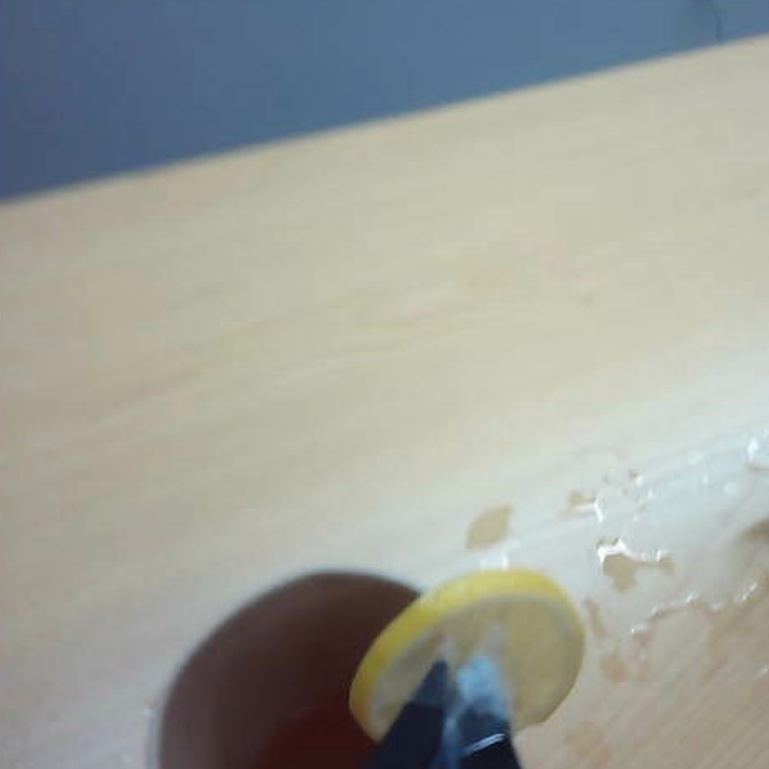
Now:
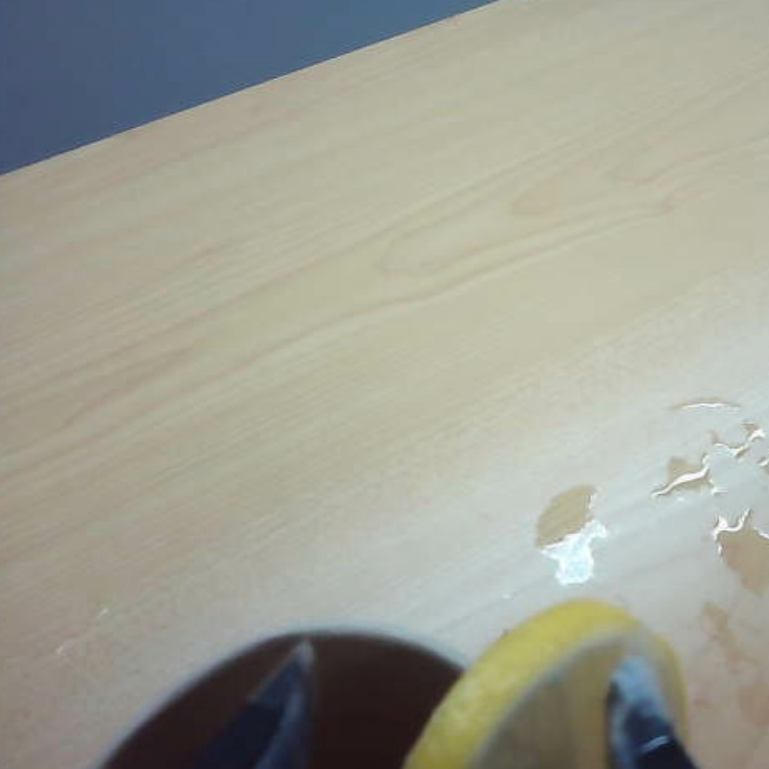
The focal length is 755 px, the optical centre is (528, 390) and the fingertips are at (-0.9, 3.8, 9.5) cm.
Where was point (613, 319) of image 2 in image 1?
[539, 381]
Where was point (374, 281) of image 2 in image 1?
[353, 329]
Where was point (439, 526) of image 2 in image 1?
[394, 526]
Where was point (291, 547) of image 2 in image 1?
[278, 532]
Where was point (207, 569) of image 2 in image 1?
[208, 544]
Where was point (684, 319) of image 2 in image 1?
[593, 387]
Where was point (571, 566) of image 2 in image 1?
[490, 562]
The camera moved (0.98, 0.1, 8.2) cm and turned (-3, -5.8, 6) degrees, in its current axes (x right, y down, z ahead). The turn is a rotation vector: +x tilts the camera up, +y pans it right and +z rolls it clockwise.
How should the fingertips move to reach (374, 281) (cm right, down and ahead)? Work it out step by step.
In image 1: (353, 329)
Lens distortion: small
Without the rotation = (353, 329) rotated by (3, 5.8, -6) degrees = (424, 305)
Disparity in x = 424 - 374 = 50 px
Pixels from centre = 424 - 528 = -104 px
Depth = (focal length * move right - pixels from centre * move ahead) / disparity = (755 * 0.98 - (-104) * 8.2) / 50 = (739.9 - (-852.8)) / 50 = 1592.7 / 50 = 31.9 cm
Right of the camera = (x - centre x) * depth / focal length = (374 - 528) * 31.9 / 755 = -6.5 cm
Down from the camera = (y - centre y) * depth / focal length = (281 - 390) * 31.9 / 755 = -4.6 cm
Offset = (right, down, depth) - fingertips = (-6.5, -4.6, 31.9) - (-0.9, 3.8, 9.5) = (-5.6, -8.4, 22.4) cm
If I closed now, would that point be between the fingertips? no
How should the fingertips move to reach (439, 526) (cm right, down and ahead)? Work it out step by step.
In image 1: (394, 526)
Lens distortion: small
Without the rotation = (394, 526) rotated by (3, 5.8, -6) degrees = (485, 493)
Disparity in x = 485 - 439 = 46 px
Pixels from centre = 485 - 528 = -43 px
Depth = (focal length * move right - pixels from centre * move ahead) / disparity = (755 * 0.98 - (-43) * 8.2) / 46 = (739.9 - (-352.6)) / 46 = 1092.5 / 46 = 23.8 cm
Right of the camera = (x - centre x) * depth / focal length = (439 - 528) * 23.8 / 755 = -2.8 cm
Down from the camera = (y - centre y) * depth / focal length = (526 - 390) * 23.8 / 755 = 4.3 cm
Offset = (right, down, depth) - fingertips = (-2.8, 4.3, 23.8) - (-0.9, 3.8, 9.5) = (-1.9, 0.5, 14.3) cm
If I closed now, would that point be between the fingertips? no
